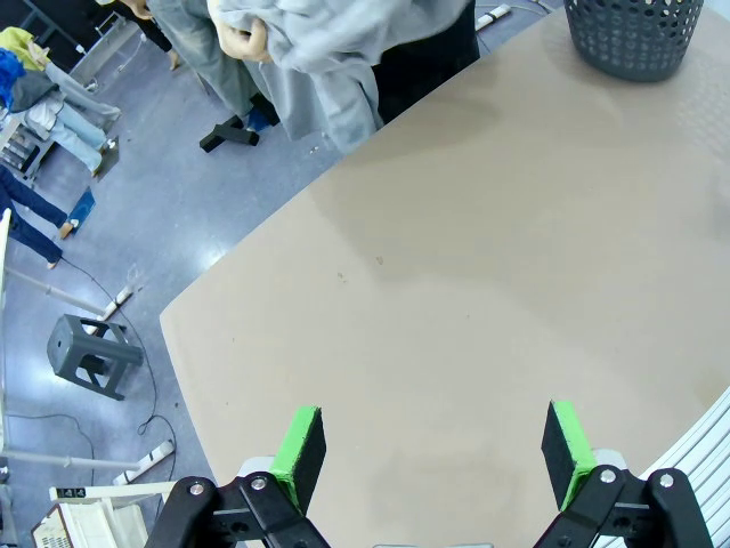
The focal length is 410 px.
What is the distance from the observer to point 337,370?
504 millimetres

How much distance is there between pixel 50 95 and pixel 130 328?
1806mm

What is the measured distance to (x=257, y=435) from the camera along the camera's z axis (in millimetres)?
516

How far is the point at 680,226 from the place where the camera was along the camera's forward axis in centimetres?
39.2

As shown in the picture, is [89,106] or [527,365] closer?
[527,365]

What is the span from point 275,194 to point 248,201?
15.7 centimetres

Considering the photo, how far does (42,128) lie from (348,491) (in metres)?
3.04

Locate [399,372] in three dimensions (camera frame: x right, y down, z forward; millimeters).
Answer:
(42, 110, 473)

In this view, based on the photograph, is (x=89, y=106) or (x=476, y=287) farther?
(x=89, y=106)

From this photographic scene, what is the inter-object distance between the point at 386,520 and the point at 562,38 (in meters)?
0.74

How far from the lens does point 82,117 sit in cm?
240.0

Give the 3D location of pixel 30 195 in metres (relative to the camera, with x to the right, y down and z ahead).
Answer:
(-2.302, -0.573, 2.143)

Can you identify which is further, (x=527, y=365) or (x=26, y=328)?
(x=26, y=328)

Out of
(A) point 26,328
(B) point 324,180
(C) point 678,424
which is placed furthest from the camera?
(A) point 26,328

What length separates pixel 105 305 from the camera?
209.9cm

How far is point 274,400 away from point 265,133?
179.9cm

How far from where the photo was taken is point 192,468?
153.7cm

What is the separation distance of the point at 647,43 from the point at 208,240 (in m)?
1.91

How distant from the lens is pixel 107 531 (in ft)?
3.60

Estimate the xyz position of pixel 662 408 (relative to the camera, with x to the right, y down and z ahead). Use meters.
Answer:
(0.319, 0.138, 0.344)

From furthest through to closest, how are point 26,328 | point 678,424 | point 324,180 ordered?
point 26,328, point 324,180, point 678,424

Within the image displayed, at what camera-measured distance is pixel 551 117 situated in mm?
505

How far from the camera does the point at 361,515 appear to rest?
43.0cm
